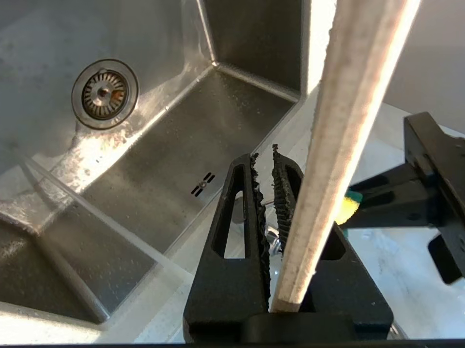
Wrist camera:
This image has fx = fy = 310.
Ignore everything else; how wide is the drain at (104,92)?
about 4.3 inches

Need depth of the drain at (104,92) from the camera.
about 19.5 inches

